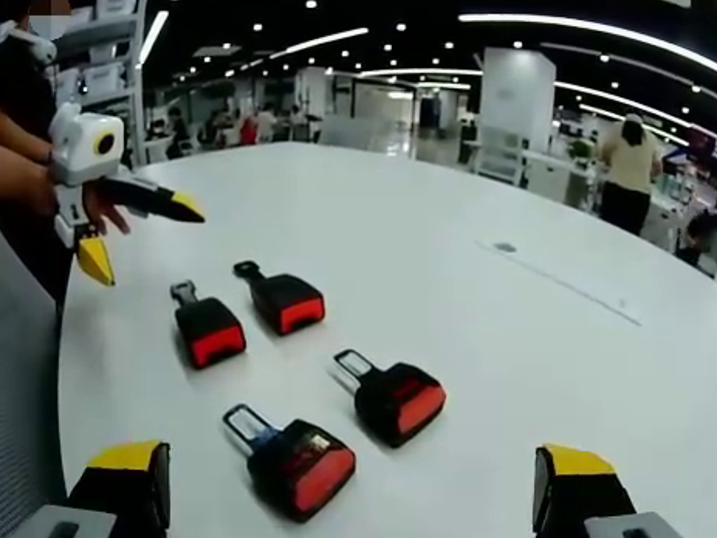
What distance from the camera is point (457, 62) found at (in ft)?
17.28

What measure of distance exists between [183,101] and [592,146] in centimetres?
656.4

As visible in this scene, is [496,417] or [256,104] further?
[256,104]

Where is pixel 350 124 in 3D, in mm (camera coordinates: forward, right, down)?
(1700, -35, -801)

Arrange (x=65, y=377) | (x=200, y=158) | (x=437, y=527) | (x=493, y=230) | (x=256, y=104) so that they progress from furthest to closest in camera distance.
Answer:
(x=256, y=104) → (x=200, y=158) → (x=493, y=230) → (x=65, y=377) → (x=437, y=527)

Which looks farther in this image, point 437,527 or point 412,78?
point 412,78

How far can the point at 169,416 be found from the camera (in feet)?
0.64

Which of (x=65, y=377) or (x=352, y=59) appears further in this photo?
(x=352, y=59)

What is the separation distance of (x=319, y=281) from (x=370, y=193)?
429 millimetres

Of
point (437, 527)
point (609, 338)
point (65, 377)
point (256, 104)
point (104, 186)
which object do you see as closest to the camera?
point (437, 527)

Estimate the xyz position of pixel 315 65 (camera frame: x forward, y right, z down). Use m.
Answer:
(5.714, -0.815, -4.141)

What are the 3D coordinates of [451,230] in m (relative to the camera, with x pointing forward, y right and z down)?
(0.567, 0.166, -0.070)

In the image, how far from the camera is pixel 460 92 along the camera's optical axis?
17.659 ft

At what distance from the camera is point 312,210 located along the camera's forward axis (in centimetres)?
62.2

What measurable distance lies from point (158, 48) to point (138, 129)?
442.0cm

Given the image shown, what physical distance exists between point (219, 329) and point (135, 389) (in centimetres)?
9.2

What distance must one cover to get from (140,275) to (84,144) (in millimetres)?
208

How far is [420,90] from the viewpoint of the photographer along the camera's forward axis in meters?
5.66

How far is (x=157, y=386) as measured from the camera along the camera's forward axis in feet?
0.71

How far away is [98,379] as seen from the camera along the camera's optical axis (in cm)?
21.0

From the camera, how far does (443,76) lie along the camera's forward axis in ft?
17.84

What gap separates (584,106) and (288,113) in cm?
553.1

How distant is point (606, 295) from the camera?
39.5cm
